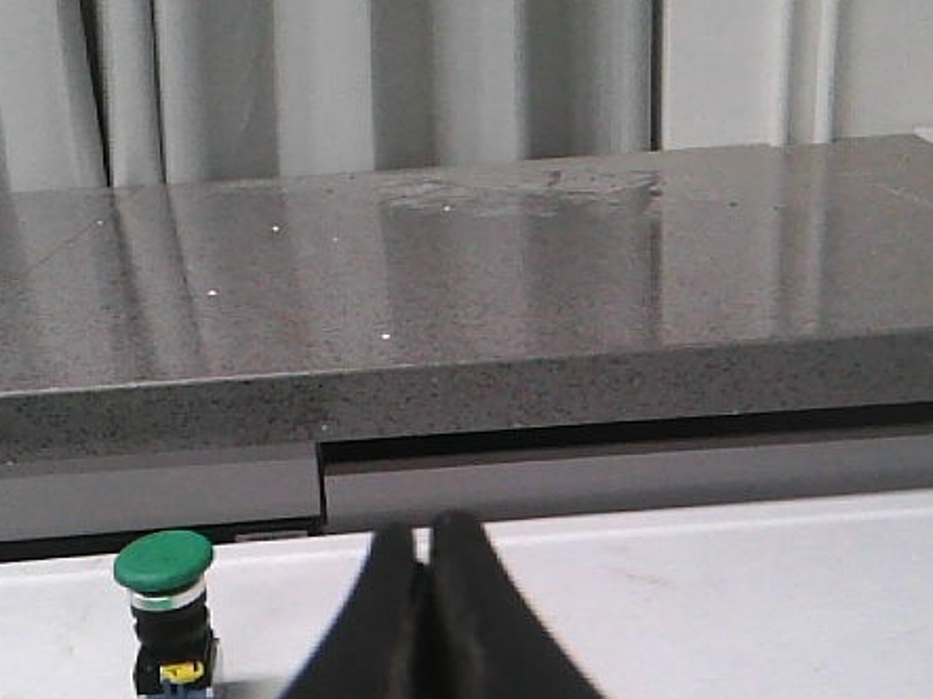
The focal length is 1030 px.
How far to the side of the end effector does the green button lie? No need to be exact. left: 10cm
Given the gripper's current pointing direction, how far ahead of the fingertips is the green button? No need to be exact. 24cm
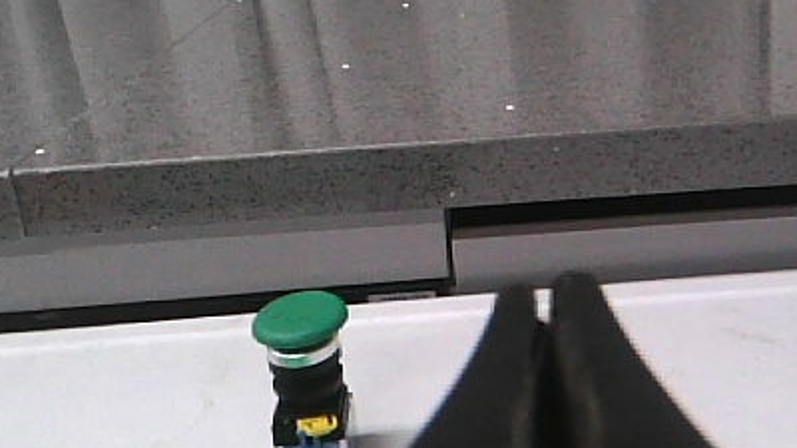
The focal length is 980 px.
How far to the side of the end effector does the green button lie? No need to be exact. left: 10cm
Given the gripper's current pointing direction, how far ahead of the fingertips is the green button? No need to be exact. 24cm
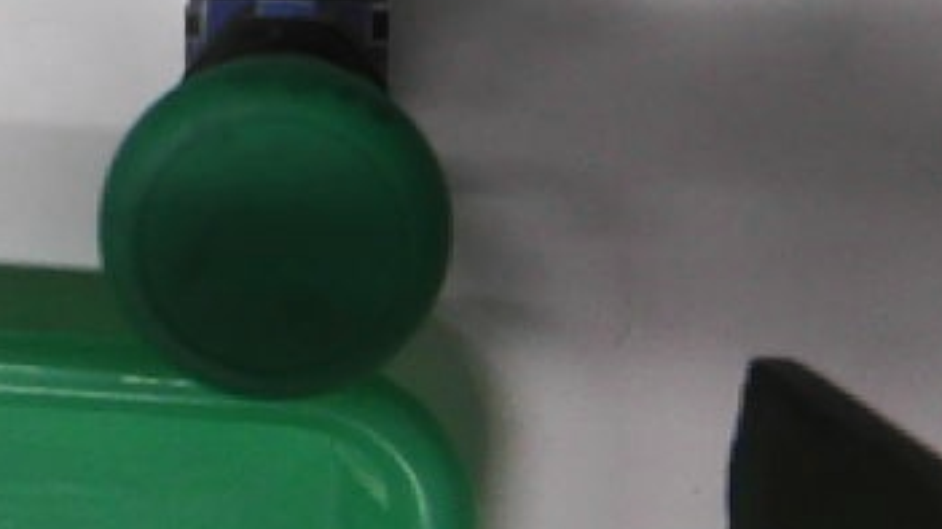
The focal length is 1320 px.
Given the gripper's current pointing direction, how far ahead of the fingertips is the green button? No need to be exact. 3cm
